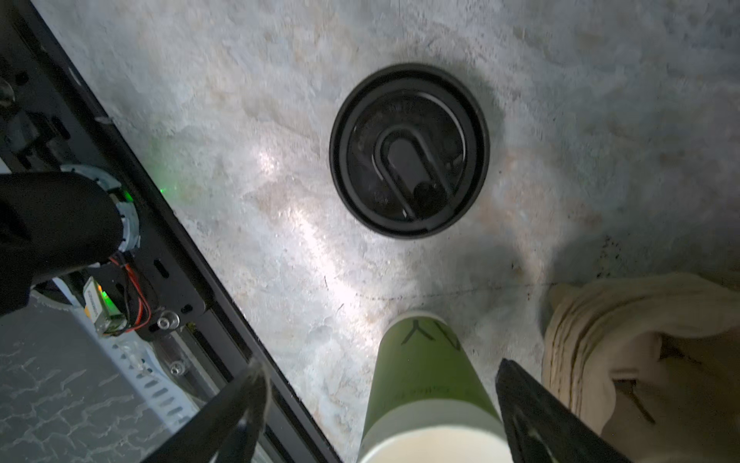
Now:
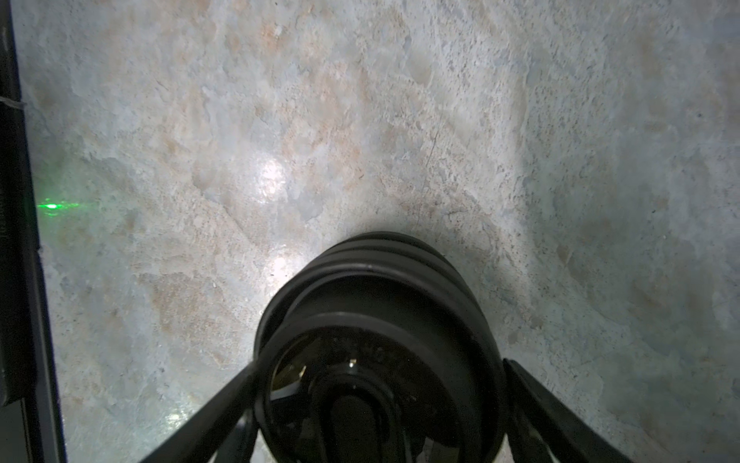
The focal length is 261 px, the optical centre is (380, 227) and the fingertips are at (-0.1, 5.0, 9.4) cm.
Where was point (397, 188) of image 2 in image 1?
[386, 45]
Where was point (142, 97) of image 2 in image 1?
[185, 70]
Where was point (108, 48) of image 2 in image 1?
[145, 45]
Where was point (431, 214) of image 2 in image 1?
[416, 52]
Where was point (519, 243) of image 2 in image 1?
[485, 41]
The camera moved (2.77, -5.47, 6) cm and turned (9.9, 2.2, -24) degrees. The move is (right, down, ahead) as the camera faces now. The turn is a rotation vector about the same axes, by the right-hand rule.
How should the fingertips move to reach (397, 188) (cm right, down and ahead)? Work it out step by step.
In image 1: (386, 45)
Lens distortion: small, but non-square pixels can throw off triangulation
Depth by eye ≈ 13.0 cm
Right of the camera ≈ 0.9 cm
Down from the camera ≈ -1.8 cm
From the fingertips = (right, down, depth) - fingertips = (0.9, -1.8, 13.0) - (-0.1, 5.0, 9.4) = (1.0, -6.8, 3.6) cm
If I closed now, would that point be between the fingertips? no
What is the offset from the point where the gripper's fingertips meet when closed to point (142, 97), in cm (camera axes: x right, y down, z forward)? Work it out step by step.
In image 1: (185, 70)
Lens distortion: small
Without the rotation = (185, 70) rotated by (-9.9, -2.2, 24) degrees = (257, 62)
Shift in x = 257 - 142 = 115 px
Pixels from centre = 257 - 380 = -123 px
Depth = (focal length * move right - pixels from centre * move ahead) / shift = (261 * 2.77 - (-123) * 6) / 115 = (722.97 - (-738)) / 115 = 1460.97 / 115 = 12.7 cm
Right of the camera ≈ -11.6 cm
Down from the camera ≈ -6.0 cm
From the fingertips = (right, down, depth) - fingertips = (-11.6, -6.0, 12.7) - (-0.1, 5.0, 9.4) = (-11.5, -11.0, 3.3) cm
If I closed now, would that point be between the fingertips? no
